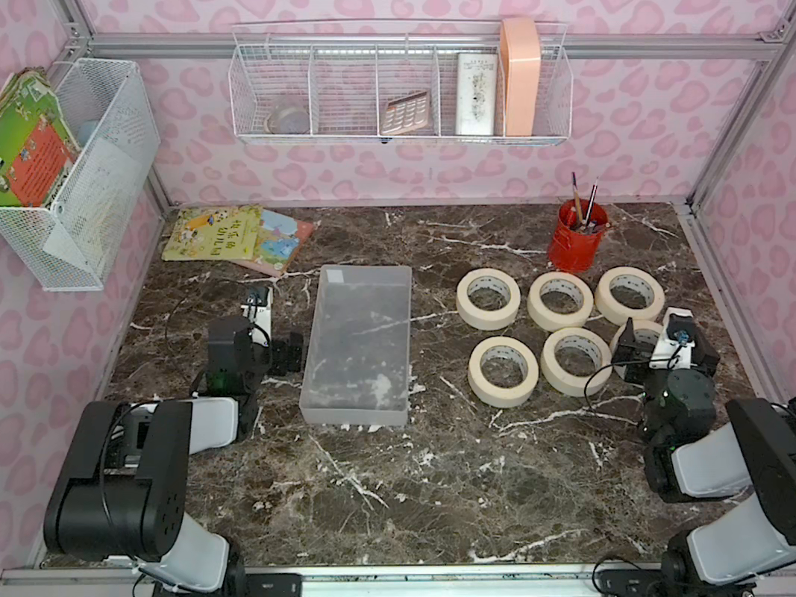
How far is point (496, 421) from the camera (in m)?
0.918
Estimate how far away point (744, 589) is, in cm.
63.5
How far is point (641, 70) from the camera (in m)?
1.036
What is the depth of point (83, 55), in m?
0.921
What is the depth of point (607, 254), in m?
1.144
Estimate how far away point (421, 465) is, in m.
0.872
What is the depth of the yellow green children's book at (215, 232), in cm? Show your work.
Edges: (169, 232), (261, 232)
Real size: about 19.9 cm
Size in the image = 261 - 169 = 92 px
Focal length: about 560 px
Distance from the camera = focal length * real size / size in the image = 560 * 19.9 / 92 = 121.1 cm
